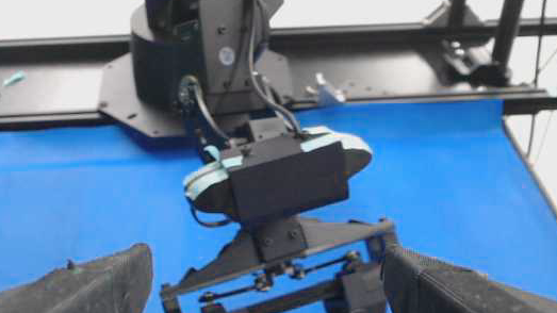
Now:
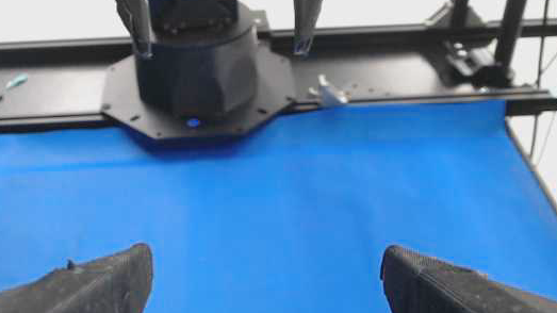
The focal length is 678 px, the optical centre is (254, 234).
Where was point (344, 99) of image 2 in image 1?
[342, 98]
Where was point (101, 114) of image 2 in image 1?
[98, 112]
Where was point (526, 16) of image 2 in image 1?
[523, 15]
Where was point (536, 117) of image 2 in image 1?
[533, 116]
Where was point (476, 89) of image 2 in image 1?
[474, 88]
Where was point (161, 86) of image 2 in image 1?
[158, 84]
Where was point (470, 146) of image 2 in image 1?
[467, 145]
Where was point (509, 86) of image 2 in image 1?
[507, 85]
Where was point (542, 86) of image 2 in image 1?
[539, 85]
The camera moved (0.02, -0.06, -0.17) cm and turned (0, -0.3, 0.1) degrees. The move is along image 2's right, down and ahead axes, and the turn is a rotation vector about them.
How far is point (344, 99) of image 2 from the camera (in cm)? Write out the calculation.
Match in image 1: (342, 98)
Lens distortion: small
With the camera's turn undone = (342, 98) rotated by (0, 0.3, -0.1) degrees = (345, 98)
Parallax in x = 345 - 344 = 1 px, too small to triangulate
Depth by eye ≈ 69.8 cm
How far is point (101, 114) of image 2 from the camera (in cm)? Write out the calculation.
Match in image 1: (98, 112)
Lens distortion: small
With the camera's turn undone = (98, 112) rotated by (0, 0.3, -0.1) degrees = (102, 112)
Parallax in y = 112 - 114 = -2 px, too small to triangulate
Depth by eye ≈ 69.3 cm
